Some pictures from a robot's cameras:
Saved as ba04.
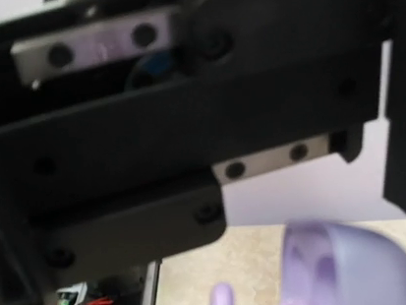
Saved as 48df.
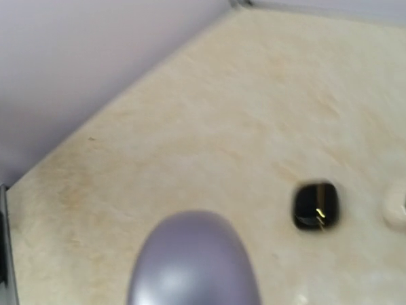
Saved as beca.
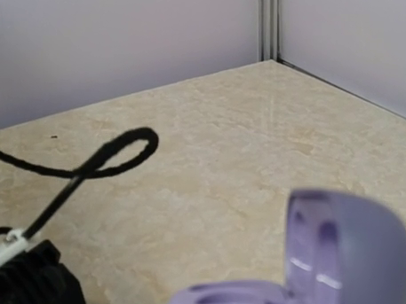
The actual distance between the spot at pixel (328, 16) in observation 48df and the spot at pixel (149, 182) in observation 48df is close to 44.2 centimetres.
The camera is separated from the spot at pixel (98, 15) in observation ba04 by 11.2 centimetres.
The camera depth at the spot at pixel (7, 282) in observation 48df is 47.1 centimetres.
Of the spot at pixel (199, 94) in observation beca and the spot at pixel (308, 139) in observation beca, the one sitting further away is the spot at pixel (199, 94) in observation beca.
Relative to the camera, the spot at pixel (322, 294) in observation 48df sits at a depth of 27.0 centimetres.
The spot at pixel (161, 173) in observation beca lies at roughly 57.6 centimetres from the camera.
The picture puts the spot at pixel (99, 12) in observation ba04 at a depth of 11.2 centimetres.
